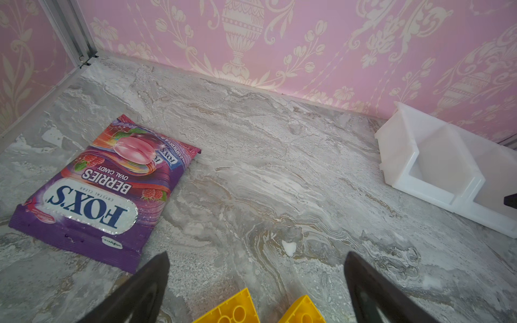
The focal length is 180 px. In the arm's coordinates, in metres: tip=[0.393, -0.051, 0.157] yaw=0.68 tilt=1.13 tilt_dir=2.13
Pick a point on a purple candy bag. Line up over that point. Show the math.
Purple candy bag: pixel (97, 190)
Where the gripper would land: (222, 286)
Gap right in the picture ≈ -0.149 m
Gap up in the picture ≈ 0.081 m
Picture right, in the arm's axes = (cos(yaw), sin(yaw)) = (cos(0.68), sin(0.68)) = (0.778, 0.629)
Picture up, in the arm's axes = (-sin(yaw), cos(yaw)) = (-0.629, 0.778)
Move = gap right × picture right + gap up × picture up = -0.149 × (0.778, 0.629) + 0.081 × (-0.629, 0.778) = (-0.167, -0.031) m
Target = tip + move = (0.393, -0.051) + (-0.167, -0.031) = (0.226, -0.082) m
Distance to move = √((-0.167)² + (-0.031)²) = 0.170 m
Lined up to begin with (within 0.02 m)? 0.170 ≥ 0.02, so no
